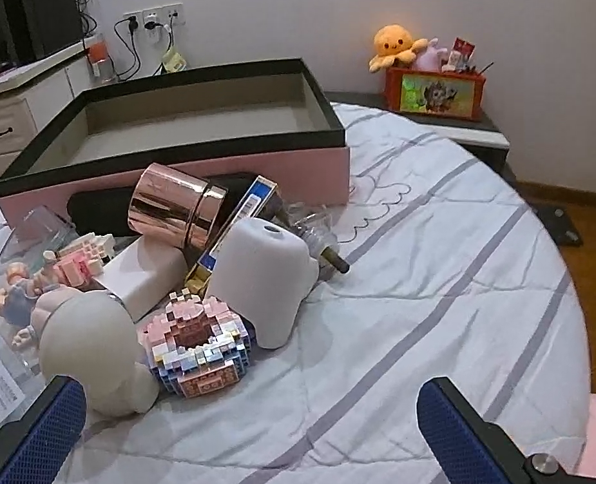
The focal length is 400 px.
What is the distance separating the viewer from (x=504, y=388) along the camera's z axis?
17.1cm

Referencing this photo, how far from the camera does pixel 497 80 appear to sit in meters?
1.309

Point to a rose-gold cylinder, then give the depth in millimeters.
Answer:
(176, 207), 222 millimeters

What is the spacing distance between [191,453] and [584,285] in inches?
58.48

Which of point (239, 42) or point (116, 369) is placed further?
point (239, 42)

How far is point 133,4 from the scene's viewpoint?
4.053 ft

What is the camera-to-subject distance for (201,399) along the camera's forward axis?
0.175 m

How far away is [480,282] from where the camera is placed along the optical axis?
9.04 inches

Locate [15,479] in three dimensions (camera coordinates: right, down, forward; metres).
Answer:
(-0.058, 0.049, 0.056)

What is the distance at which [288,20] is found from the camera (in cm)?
127.2

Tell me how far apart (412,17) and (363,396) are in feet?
4.644

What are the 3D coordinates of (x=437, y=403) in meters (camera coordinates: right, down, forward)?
(0.039, 0.043, 0.098)

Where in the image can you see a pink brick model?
[199, 349]

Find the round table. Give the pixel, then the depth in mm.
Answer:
(321,472), 146 mm

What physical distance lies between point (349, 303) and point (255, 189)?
3.41 inches

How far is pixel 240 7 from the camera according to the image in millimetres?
1248

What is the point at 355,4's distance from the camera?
1214 mm

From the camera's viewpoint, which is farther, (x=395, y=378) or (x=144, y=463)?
(x=395, y=378)

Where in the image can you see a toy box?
[434, 91]

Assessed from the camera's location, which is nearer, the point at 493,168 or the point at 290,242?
the point at 290,242

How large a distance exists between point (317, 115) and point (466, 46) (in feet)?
3.931
